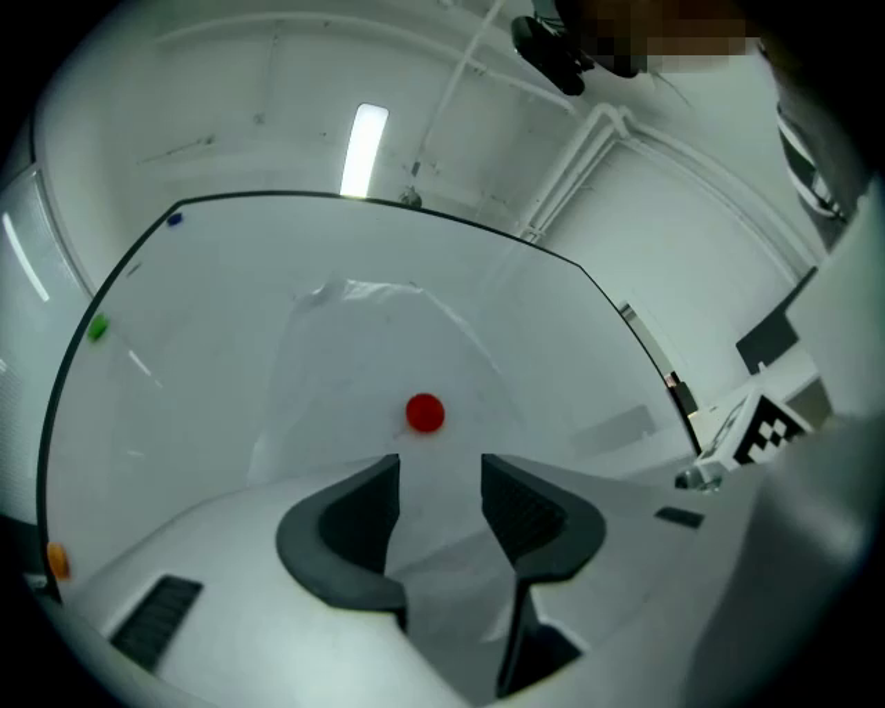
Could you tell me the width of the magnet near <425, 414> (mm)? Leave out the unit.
29

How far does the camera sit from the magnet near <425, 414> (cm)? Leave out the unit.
14.8

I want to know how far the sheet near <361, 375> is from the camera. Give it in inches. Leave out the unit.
5.9

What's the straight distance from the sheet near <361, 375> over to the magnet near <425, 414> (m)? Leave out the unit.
0.056

